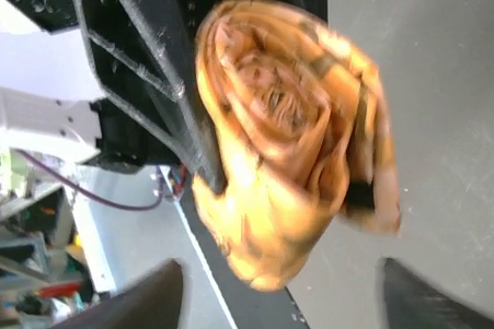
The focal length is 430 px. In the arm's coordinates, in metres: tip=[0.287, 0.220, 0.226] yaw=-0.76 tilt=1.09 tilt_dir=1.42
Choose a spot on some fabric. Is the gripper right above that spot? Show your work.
Fabric: pixel (293, 96)
Going straight down, the gripper lands at: (283, 267)
Error right in the picture ~ 0.009 m
Error up in the picture ~ 0.056 m
Picture right, in the arm's axes = (cos(yaw), sin(yaw)) = (cos(-0.76), sin(-0.76)) = (0.725, -0.689)
Picture up, in the arm's axes = (-sin(yaw), cos(yaw)) = (0.689, 0.725)
Move = error right * picture right + error up * picture up = 0.009 * (0.725, -0.689) + 0.056 * (0.689, 0.725) = (0.045, 0.034) m
Target = tip + move = (0.287, 0.220) + (0.045, 0.034) = (0.332, 0.254) m
Length of the move = sqrt(0.045**2 + 0.034**2) = 0.056 m
Lined up (within 0.02 m)? 0.056 >= 0.02, so no
